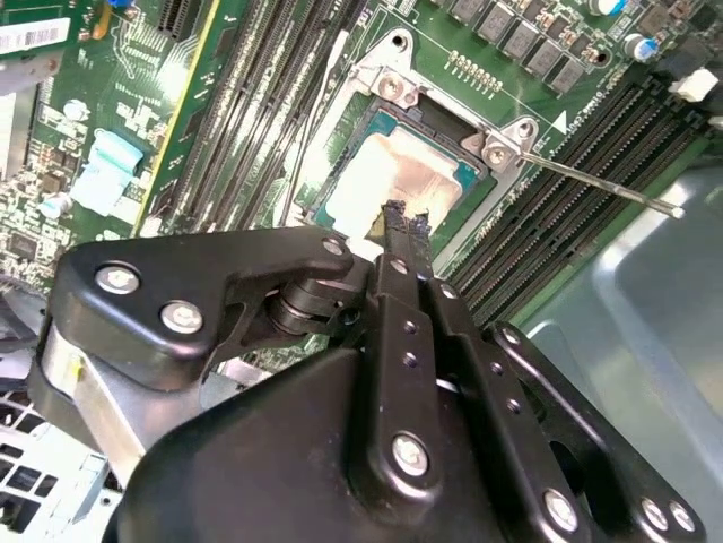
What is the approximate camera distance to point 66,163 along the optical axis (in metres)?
0.181

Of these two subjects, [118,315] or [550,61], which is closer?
[118,315]

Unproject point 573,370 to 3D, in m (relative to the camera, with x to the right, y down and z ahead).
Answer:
(0.086, 0.041, 0.179)

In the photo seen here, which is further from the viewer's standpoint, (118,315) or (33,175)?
(33,175)

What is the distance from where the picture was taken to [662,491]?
87 mm

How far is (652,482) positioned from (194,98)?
15.7 cm

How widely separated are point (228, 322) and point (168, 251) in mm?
22

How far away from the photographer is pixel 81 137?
0.576ft

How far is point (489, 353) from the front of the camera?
0.099m

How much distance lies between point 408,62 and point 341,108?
0.028 m

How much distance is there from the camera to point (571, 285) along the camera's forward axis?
0.200 metres

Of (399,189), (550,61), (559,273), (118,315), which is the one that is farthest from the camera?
(559,273)

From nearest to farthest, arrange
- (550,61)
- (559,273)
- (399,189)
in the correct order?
(550,61), (399,189), (559,273)

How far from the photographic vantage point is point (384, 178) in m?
0.170

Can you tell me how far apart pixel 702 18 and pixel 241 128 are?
15.9 cm

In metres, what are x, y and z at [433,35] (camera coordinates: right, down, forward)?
(0.025, -0.078, 0.150)

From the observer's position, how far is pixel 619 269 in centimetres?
18.4

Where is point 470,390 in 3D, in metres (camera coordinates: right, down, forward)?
(0.022, 0.024, 0.089)

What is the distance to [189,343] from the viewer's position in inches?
2.61

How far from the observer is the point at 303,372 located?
7.7cm

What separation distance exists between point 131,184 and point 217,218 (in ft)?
0.126

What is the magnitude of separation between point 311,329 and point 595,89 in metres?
0.131

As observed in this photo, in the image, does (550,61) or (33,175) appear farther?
(33,175)
